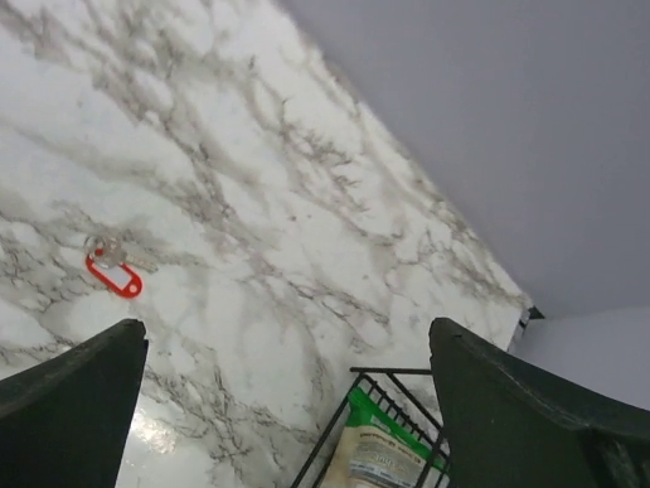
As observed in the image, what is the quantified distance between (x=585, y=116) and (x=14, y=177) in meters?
0.498

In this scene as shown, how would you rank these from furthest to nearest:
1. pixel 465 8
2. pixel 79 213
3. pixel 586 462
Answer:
pixel 465 8 > pixel 79 213 > pixel 586 462

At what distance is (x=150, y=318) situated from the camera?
15.42 inches

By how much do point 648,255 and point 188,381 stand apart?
0.502 meters

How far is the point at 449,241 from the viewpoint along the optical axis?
61.4 cm

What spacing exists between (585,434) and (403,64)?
0.518 m

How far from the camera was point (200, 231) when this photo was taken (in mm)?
433

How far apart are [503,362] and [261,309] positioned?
35.8cm

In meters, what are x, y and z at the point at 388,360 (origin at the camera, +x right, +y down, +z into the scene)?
(0.067, 0.122, 0.520)

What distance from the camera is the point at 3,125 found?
0.362 metres

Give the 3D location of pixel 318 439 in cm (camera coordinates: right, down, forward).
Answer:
(-0.7, 18.2, 45.2)

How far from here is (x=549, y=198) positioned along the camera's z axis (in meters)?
0.563

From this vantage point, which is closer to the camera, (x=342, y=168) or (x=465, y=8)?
(x=465, y=8)

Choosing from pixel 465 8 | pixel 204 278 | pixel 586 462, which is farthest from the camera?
pixel 465 8

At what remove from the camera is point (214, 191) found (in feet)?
1.478

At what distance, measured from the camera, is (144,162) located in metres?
0.418

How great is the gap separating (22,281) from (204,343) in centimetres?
14.6

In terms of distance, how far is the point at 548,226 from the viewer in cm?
59.1

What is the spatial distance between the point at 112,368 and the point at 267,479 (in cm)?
34.3

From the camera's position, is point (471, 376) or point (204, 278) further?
point (204, 278)

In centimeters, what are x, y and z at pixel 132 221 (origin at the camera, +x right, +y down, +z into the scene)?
(-15.8, -1.9, 40.2)

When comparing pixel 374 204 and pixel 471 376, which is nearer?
pixel 471 376

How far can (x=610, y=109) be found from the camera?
465 mm
